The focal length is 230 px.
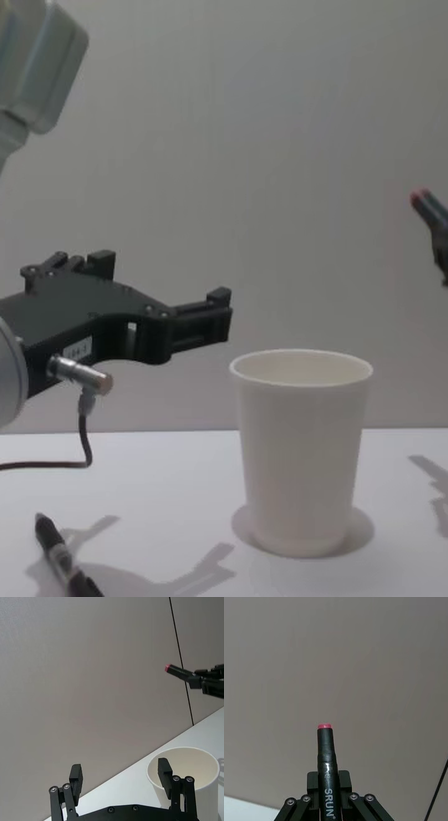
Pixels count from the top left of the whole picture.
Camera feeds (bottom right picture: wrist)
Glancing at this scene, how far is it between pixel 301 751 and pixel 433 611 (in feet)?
0.835

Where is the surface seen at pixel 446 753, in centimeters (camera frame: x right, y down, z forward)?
(15.1, 6.2, 31.7)

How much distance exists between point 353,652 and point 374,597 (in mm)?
67

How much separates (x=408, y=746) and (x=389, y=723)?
43mm

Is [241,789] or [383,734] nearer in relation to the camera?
[383,734]

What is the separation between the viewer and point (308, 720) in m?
0.328

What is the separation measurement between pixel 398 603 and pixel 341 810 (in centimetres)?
23.5

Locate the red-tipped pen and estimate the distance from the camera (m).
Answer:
(325, 752), 0.158 m

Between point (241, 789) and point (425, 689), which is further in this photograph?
point (241, 789)

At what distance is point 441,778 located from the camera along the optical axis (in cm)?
33.0

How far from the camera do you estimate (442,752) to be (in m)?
0.317

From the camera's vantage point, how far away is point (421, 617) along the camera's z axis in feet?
0.881

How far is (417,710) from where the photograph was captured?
0.996 feet

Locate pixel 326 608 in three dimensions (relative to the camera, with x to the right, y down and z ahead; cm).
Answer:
(-1.1, -12.3, 27.8)

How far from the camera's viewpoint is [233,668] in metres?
0.316

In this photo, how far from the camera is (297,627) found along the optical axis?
288 mm

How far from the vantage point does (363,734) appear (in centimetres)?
32.4

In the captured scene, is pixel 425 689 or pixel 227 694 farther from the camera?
pixel 227 694
